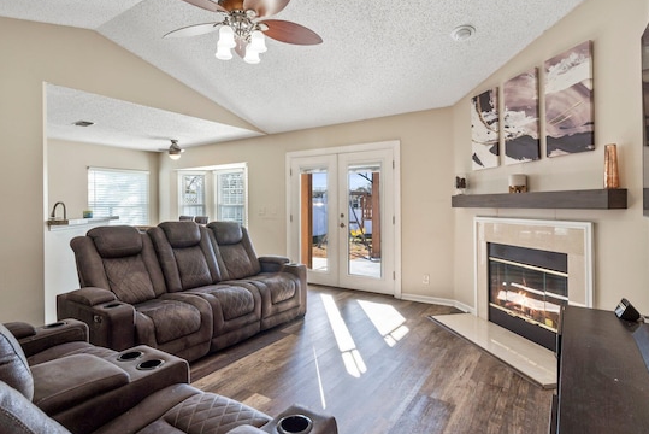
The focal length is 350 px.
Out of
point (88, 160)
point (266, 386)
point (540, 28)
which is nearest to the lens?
point (266, 386)

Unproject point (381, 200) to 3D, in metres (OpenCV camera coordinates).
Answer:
(0.76, -0.22, 4.74)

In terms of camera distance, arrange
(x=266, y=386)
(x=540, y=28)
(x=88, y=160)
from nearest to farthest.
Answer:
(x=266, y=386) < (x=540, y=28) < (x=88, y=160)

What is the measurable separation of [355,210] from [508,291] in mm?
2173

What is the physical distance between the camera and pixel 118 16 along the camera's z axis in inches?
123

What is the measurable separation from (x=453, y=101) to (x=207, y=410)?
13.2ft

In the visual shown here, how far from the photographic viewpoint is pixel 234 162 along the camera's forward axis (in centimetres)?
612

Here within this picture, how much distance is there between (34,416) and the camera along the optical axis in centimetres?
60

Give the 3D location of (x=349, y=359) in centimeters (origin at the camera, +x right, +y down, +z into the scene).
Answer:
(20, 113, 277)

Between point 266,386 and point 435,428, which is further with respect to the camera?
point 266,386

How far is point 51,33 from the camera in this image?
308 cm

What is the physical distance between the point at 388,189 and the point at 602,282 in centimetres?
255

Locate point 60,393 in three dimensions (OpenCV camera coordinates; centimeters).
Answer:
(-85, 57, 110)

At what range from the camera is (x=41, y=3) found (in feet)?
8.76

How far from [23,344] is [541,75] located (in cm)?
393

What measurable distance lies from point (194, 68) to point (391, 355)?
358cm

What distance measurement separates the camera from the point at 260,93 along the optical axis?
4287 mm

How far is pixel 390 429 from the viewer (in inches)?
75.2

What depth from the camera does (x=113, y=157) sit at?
6.57 meters

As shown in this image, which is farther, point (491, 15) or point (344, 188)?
point (344, 188)

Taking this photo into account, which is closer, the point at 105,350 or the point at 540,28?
the point at 105,350

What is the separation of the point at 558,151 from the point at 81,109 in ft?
15.7

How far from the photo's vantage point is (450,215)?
4.26 metres
